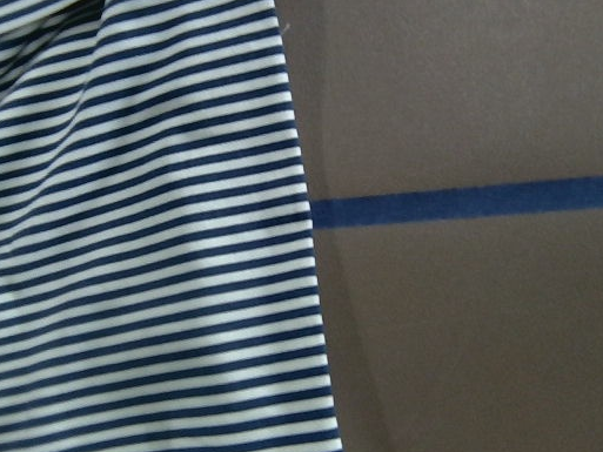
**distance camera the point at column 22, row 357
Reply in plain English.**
The estimated depth of the point at column 22, row 357 from the camera is 0.199 m.

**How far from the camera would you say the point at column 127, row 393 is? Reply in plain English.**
The distance between the lens and the point at column 127, row 393 is 0.191 m.

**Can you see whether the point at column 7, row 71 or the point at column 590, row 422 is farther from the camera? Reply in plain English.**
Of the pair the point at column 7, row 71 and the point at column 590, row 422, the one farther out is the point at column 7, row 71.

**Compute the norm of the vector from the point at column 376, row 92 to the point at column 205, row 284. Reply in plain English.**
Going straight from the point at column 376, row 92 to the point at column 205, row 284 covers 0.089 m.

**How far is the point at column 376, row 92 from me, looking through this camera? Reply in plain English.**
The depth of the point at column 376, row 92 is 0.189 m.

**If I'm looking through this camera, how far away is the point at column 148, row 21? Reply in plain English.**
The camera sees the point at column 148, row 21 at a depth of 0.192 m.

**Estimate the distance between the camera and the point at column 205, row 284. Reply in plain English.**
From the lens, the point at column 205, row 284 is about 0.183 m away.

